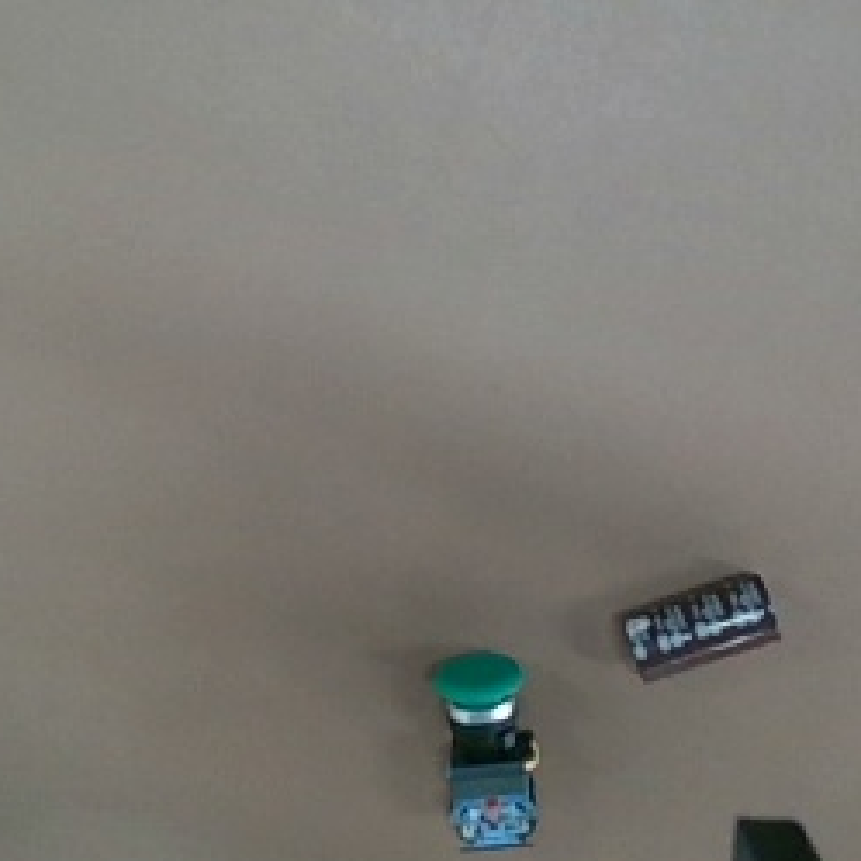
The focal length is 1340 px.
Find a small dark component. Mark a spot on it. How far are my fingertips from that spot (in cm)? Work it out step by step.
Where the fingertips would meet: pixel (353, 852), depth ~ 16.4 cm
Small dark component: pixel (727, 617), depth ~ 55.7 cm
Ahead = object depth - fingertip depth = 55.7 - 16.4 = 39.3 cm
Right of the fingertips ~ 13.0 cm
Down from the fingertips ~ 4.5 cm
Total distance = sqrt(ahead**2 + right**2 + down**2) = sqrt(39.3**2 + 13.0**2 + 4.5**2) = 41.6 cm
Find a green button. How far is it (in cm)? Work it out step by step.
Pixel: (482, 679)
Edge pixels: (440, 690), (520, 670)
Span in pixels = sqrt((520 - 440)**2 + (690 - 670)**2) = 82 px
Actual span ~ 3.5 cm
Distance from the camera = focal length * actual span / span in pixels = 1340 * 3.5 / 82 = 57.2 cm
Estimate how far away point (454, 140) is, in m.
0.554
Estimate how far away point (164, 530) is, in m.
0.584
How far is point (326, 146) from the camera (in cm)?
55.6
